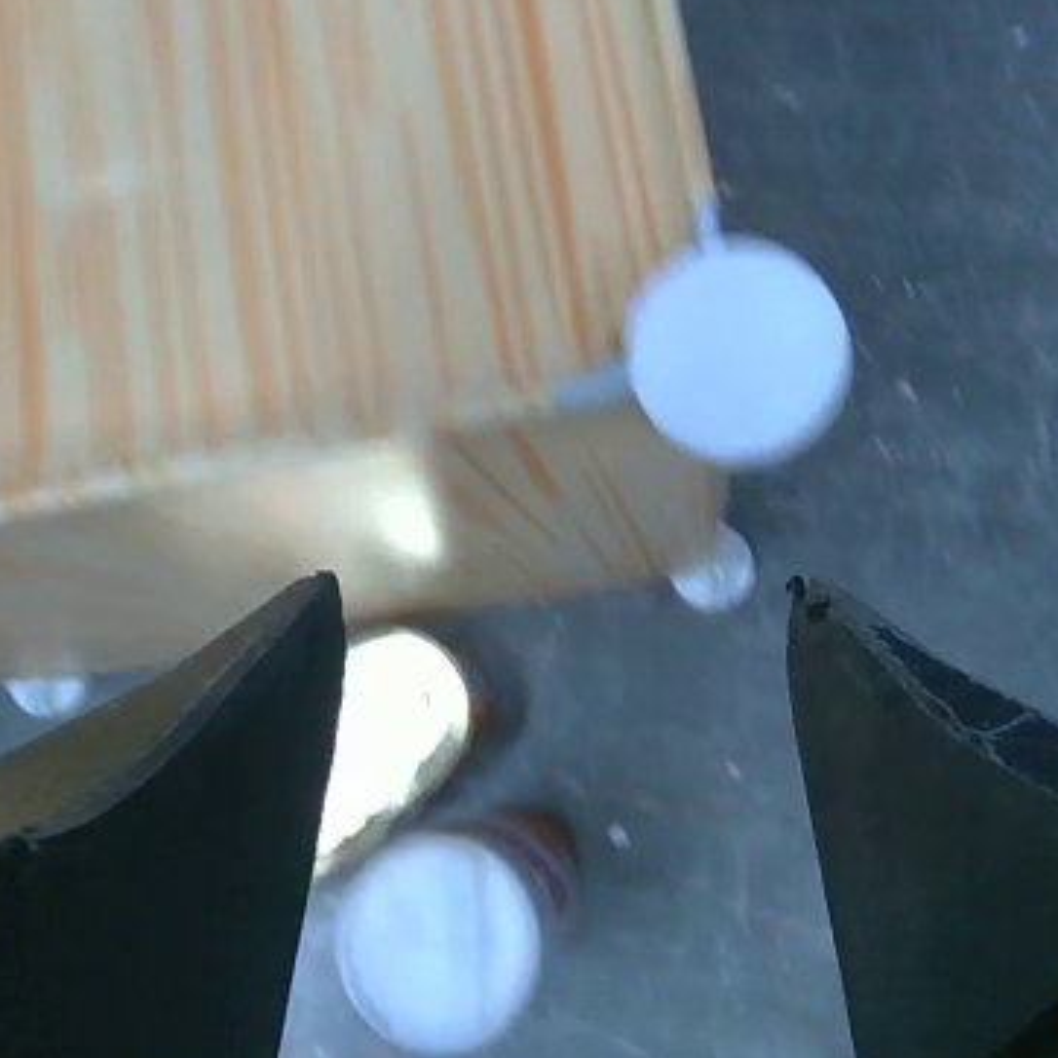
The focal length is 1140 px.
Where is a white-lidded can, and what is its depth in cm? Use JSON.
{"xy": [448, 922], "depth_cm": 35.8}
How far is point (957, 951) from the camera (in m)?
0.09
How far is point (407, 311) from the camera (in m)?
0.21
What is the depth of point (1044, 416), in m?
0.48
